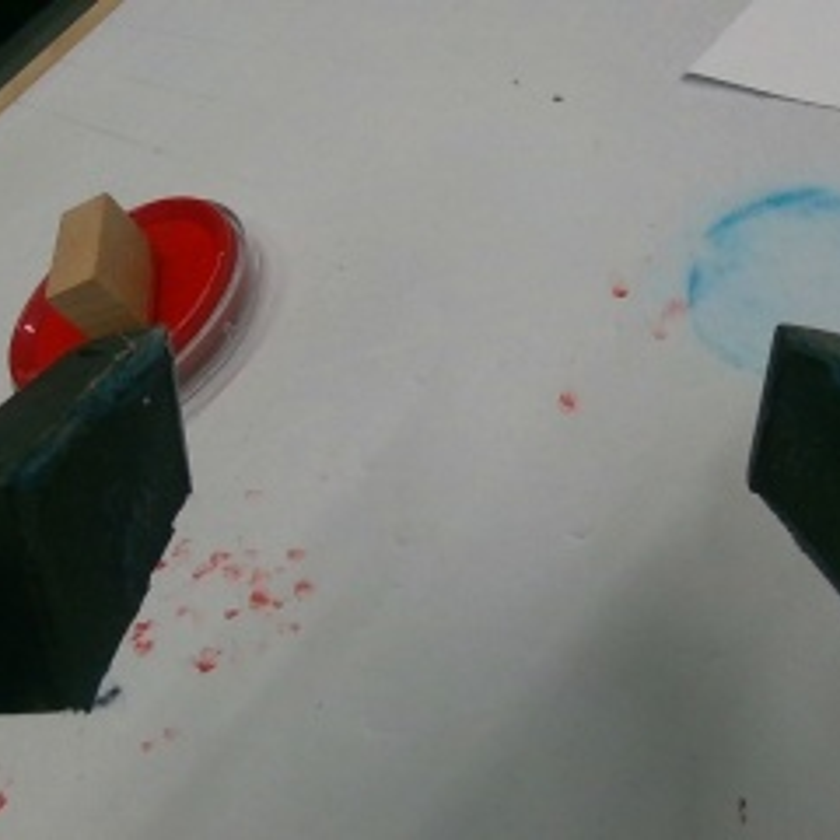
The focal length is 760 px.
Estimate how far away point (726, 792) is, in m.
0.11
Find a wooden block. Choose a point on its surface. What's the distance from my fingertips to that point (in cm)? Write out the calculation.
Where the fingertips would meet: at (464, 387), depth ≈ 10.8 cm
Wooden block: at (99, 267), depth ≈ 18.6 cm
Forward = object depth - fingertip depth = 18.6 - 10.8 = 7.8 cm
Right of the fingertips ≈ -8.6 cm
Down from the fingertips ≈ -3.3 cm
Total distance = √(forward² + right² + down²) = √(7.8² + (-8.6)² + (-3.3)²) = 12.1 cm
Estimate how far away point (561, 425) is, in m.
0.15
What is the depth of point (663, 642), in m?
0.12
